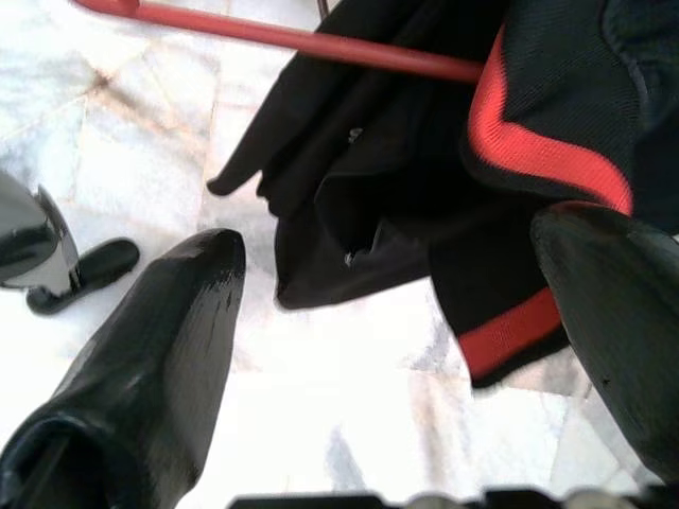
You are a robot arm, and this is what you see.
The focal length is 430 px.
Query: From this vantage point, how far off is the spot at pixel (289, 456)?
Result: Looks like 80.0 centimetres.
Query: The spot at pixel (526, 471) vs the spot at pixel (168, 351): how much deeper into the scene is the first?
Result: Looks like 85.5 centimetres.
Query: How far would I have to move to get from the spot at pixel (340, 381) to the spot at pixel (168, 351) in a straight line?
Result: Approximately 83.4 centimetres.
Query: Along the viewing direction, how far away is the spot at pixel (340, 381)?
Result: About 85.4 centimetres.
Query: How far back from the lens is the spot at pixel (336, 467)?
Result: Close to 81.8 centimetres.
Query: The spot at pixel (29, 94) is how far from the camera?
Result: Depth: 82.5 centimetres.
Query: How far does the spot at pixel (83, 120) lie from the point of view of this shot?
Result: Looks like 84.2 centimetres.
